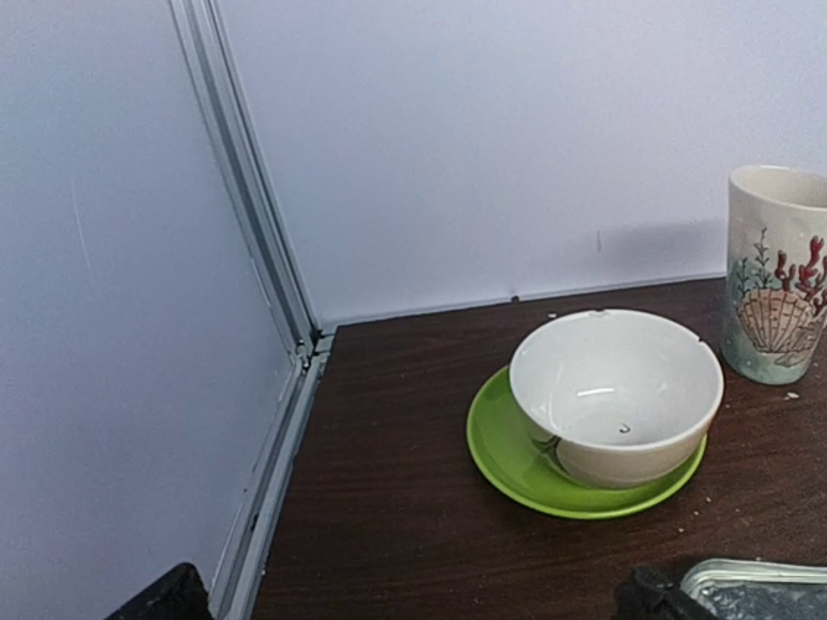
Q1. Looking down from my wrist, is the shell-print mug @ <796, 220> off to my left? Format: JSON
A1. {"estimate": false}

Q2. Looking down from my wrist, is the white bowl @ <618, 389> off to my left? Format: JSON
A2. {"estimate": false}

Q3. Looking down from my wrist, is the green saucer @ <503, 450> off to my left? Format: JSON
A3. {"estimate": false}

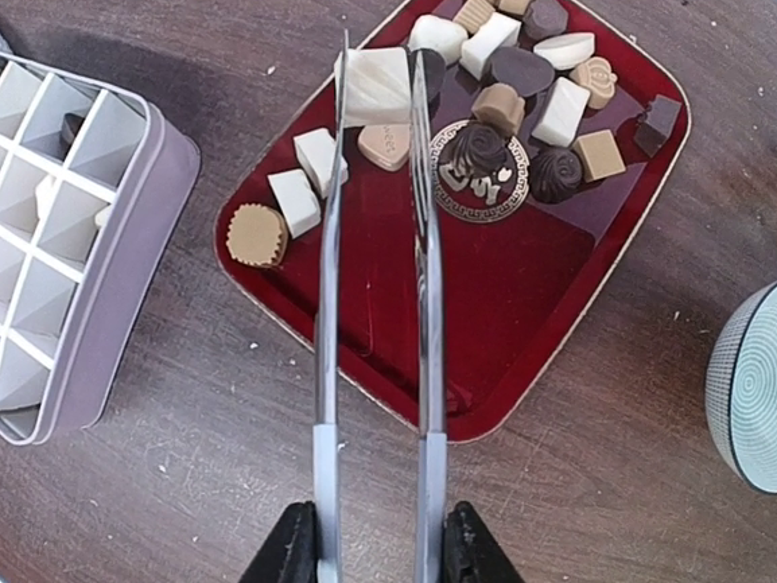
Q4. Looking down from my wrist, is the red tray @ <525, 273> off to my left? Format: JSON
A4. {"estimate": false}

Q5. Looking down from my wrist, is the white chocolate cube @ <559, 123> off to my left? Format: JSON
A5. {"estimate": false}

